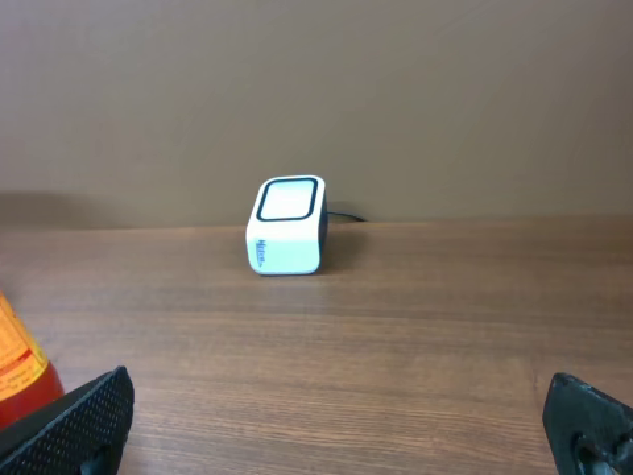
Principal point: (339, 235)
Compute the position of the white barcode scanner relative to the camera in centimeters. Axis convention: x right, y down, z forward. -6.1, -1.9, 51.6
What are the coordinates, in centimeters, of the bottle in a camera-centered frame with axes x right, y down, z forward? -24.1, 10.1, 30.2
